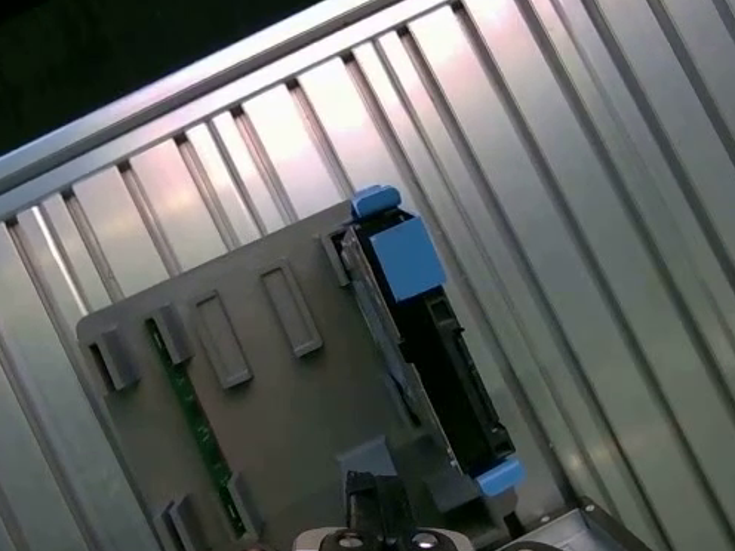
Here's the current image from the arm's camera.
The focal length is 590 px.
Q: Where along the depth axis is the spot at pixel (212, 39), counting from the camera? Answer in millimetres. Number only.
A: 1154
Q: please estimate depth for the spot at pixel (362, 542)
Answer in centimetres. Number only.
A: 11.1
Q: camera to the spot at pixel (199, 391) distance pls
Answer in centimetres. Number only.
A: 35.4
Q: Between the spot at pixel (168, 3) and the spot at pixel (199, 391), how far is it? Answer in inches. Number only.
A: 41.8
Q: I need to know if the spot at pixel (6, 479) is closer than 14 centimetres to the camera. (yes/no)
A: no
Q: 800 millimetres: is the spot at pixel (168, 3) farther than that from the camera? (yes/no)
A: yes
